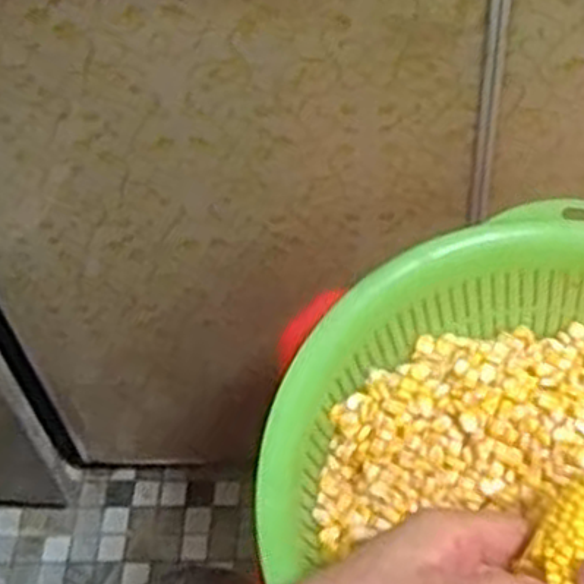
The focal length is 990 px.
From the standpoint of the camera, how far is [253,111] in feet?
2.210

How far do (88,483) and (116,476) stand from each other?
0.031 meters

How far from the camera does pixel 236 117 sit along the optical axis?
2.234 ft

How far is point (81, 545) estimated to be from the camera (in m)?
1.133

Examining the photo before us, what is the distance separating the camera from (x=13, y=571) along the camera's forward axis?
1139mm

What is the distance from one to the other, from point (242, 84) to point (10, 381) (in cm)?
42.0

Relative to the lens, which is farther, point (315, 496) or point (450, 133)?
point (450, 133)

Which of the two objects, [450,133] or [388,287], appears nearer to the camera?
[388,287]

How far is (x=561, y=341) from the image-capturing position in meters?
0.623

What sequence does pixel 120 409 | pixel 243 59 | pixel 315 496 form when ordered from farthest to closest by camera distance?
pixel 120 409 → pixel 243 59 → pixel 315 496

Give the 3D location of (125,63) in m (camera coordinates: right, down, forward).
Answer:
(-0.108, -0.149, 0.644)

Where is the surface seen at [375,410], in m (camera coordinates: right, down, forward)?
(0.048, 0.066, 0.579)

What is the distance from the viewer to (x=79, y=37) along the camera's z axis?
0.630 metres

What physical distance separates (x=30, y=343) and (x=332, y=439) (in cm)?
44.2

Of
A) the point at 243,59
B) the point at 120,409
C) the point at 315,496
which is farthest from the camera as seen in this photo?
the point at 120,409

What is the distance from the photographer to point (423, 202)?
757mm

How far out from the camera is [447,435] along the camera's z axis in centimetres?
57.6

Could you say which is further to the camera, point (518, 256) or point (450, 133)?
point (450, 133)

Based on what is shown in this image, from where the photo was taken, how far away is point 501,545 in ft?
1.544

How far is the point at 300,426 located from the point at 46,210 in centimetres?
32.2

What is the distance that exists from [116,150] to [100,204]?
65mm

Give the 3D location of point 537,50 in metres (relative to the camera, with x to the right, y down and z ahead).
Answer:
(0.159, -0.156, 0.619)

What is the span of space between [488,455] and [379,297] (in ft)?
0.352
